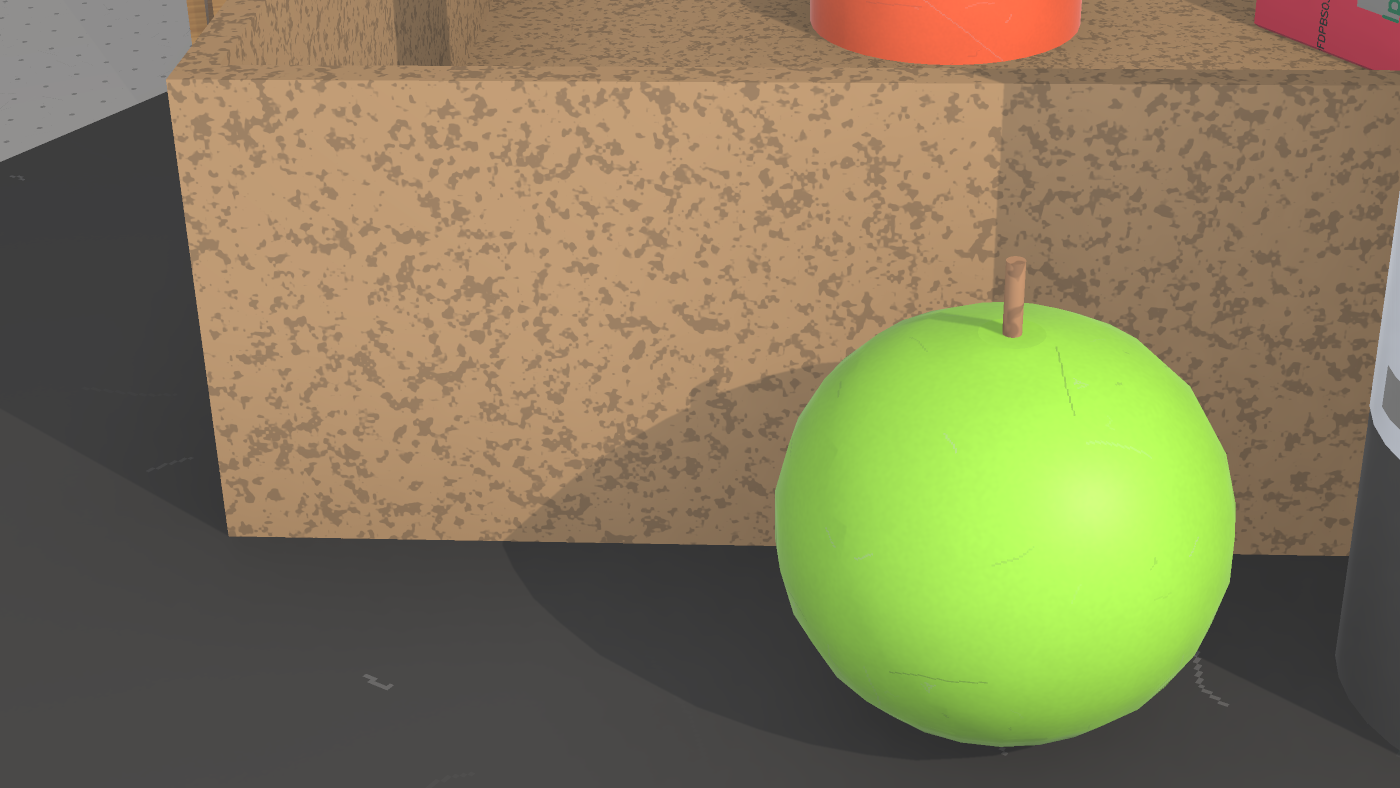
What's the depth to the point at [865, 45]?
52.7cm.
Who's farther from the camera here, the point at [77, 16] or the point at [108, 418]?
The point at [77, 16].
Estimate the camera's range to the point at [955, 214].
31.7cm.
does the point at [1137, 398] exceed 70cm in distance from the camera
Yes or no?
No.
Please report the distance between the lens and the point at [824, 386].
29.4cm.
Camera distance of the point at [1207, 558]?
27.8cm.
